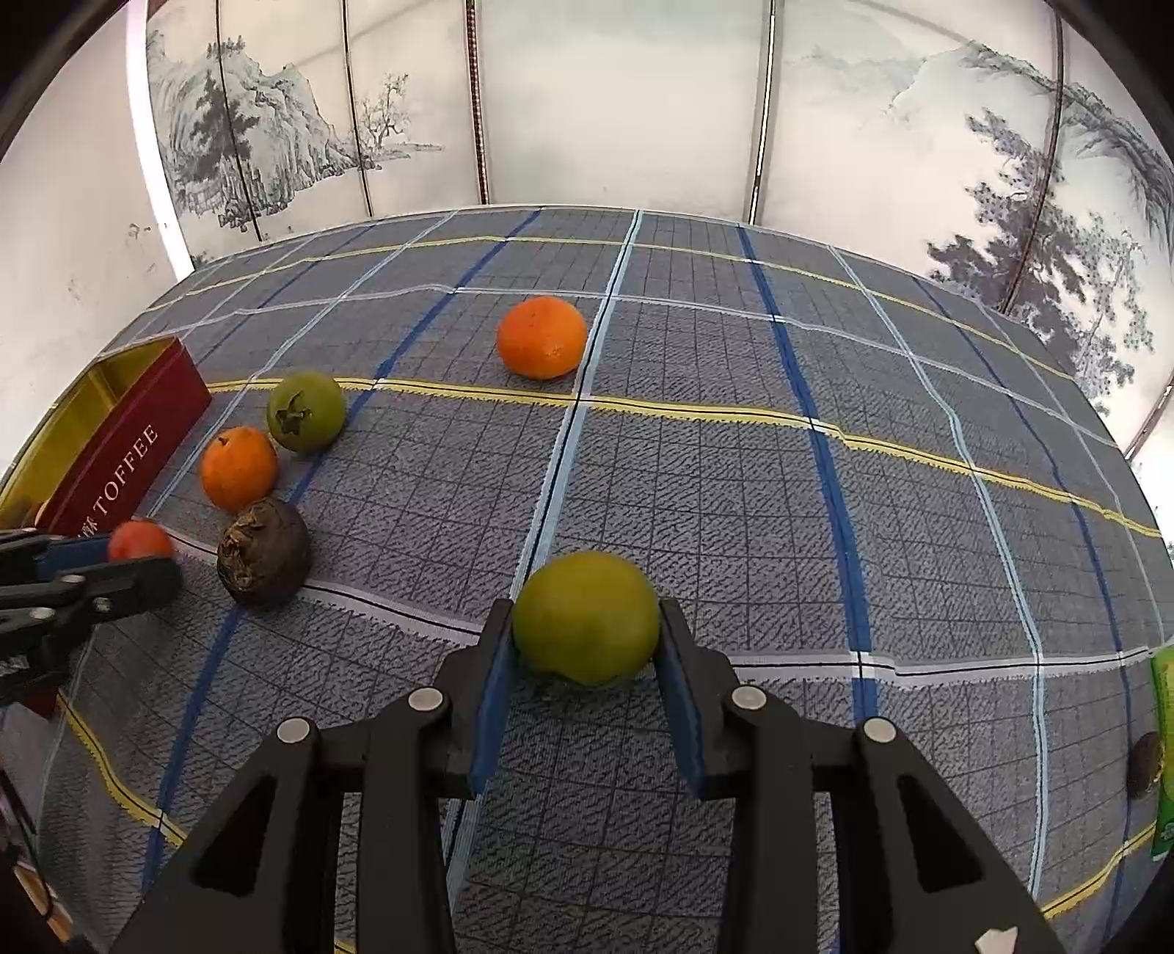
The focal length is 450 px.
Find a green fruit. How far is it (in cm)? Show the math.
Location: (585, 616)
Endpoints: (512, 619), (660, 619)
Span in pixels = 660 - 512 = 148 px
Real span ≈ 3.5 cm
Distance from the camera = focal length * real span / span in pixels = 450 * 3.5 / 148 = 10.6 cm
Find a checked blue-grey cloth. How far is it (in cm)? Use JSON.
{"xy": [734, 478], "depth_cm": 16.4}
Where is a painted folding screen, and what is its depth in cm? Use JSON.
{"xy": [587, 110], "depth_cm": 54.9}
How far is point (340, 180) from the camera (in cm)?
86.3
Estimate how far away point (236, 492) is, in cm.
14.4
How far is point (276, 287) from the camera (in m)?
0.328
